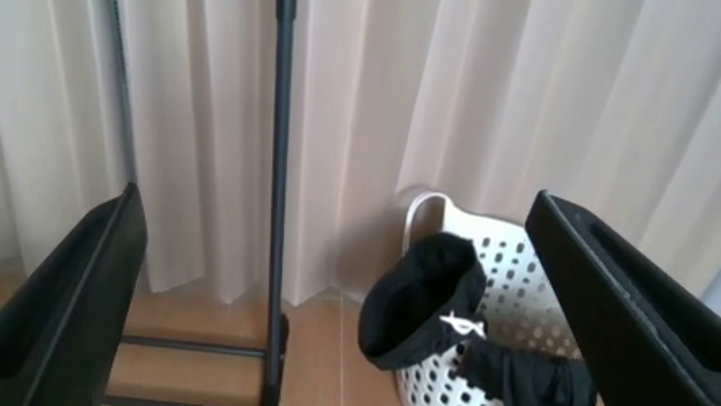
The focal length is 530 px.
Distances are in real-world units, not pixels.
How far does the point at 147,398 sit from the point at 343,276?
0.53 m

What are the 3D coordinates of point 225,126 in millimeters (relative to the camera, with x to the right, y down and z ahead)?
(-265, -150, 1028)

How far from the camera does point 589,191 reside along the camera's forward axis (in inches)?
46.34

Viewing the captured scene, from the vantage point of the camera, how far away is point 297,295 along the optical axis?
1257mm

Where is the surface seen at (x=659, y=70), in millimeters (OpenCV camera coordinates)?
(530, -234, 1029)

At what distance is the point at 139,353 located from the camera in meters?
1.10

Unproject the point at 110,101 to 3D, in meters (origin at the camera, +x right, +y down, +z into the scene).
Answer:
(-0.479, -0.194, 0.977)

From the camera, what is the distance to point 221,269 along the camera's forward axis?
3.894 feet

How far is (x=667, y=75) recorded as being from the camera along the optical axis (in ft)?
3.40

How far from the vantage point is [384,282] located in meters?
0.90

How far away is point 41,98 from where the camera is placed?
3.323ft

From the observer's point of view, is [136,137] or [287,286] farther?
[287,286]

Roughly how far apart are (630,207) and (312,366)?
0.76 meters

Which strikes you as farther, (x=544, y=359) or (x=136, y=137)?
(x=136, y=137)

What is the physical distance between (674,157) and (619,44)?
279 millimetres

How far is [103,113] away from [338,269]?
0.64 m

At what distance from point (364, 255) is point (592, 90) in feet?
1.86

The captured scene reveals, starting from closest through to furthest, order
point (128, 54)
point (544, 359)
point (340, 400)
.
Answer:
point (544, 359), point (128, 54), point (340, 400)

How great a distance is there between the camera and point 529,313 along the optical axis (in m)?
1.19

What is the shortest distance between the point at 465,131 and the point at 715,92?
1.440 ft

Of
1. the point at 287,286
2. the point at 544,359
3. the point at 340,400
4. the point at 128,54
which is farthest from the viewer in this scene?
the point at 287,286

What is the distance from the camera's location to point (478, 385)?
0.85 meters
